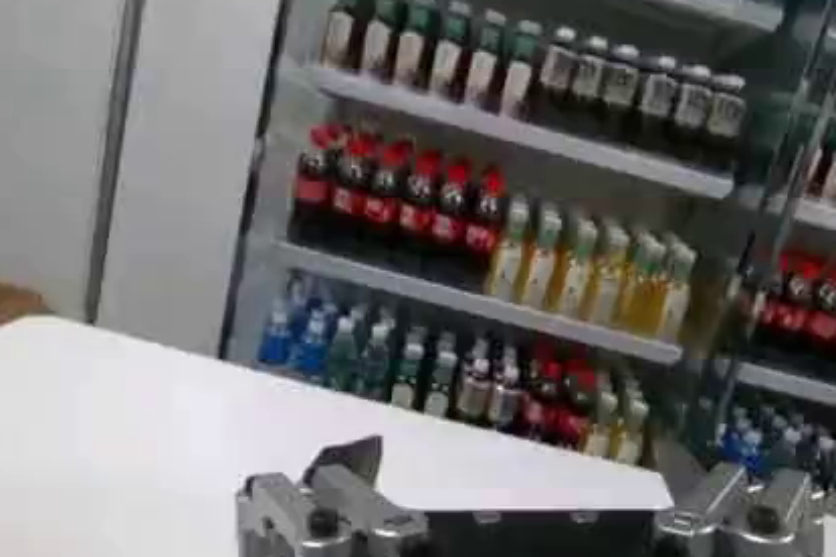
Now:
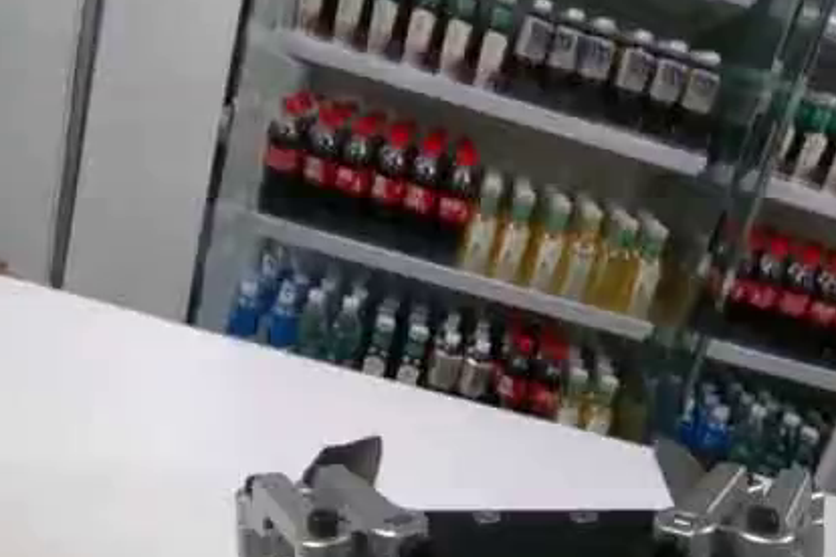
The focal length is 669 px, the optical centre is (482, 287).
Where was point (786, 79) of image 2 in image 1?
[812, 101]
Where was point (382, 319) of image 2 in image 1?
[411, 347]
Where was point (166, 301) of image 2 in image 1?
[198, 333]
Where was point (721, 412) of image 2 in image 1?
[753, 437]
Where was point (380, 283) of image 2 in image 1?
[408, 311]
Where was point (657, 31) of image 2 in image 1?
[679, 56]
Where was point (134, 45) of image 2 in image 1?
[166, 81]
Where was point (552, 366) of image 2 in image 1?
[580, 392]
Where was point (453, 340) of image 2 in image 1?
[481, 366]
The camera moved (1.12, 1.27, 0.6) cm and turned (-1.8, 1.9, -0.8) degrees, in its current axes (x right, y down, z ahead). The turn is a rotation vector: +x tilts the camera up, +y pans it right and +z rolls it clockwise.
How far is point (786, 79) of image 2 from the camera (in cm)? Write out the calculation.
Same point in image 1: (812, 101)
Lens distortion: small
With the camera's turn undone = (812, 101) rotated by (1.8, -1.9, 0.8) degrees = (790, 86)
Disparity in y = 86 − 79 = 7 px, too small to triangulate
Depth ≈ 122.6 cm
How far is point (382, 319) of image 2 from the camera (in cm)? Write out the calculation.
Same point in image 1: (411, 347)
Lens distortion: small
With the camera's turn undone = (411, 347) rotated by (1.8, -1.9, 0.8) degrees = (388, 325)
Disparity in x = 388 − 382 = 6 px, too small to triangulate
Depth ≈ 141.7 cm
